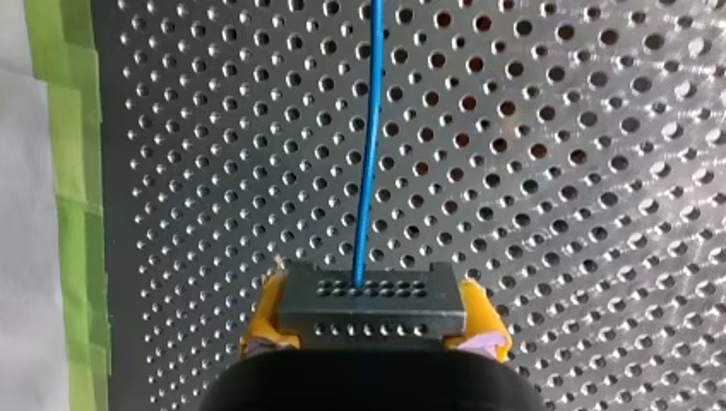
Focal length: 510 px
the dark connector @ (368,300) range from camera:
113 mm
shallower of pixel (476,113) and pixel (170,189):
pixel (476,113)
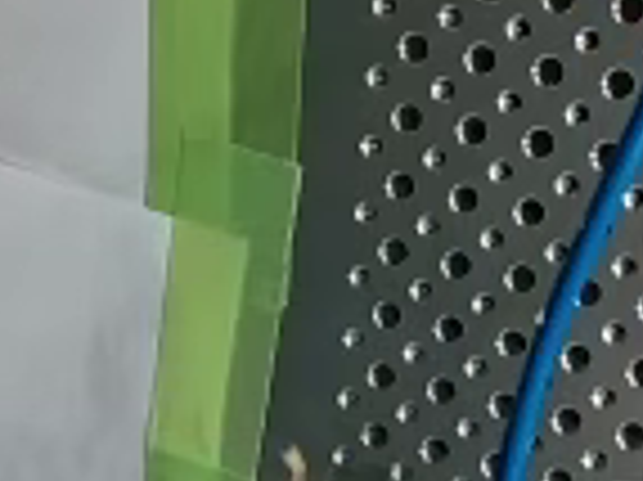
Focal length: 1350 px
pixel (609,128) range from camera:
370 mm
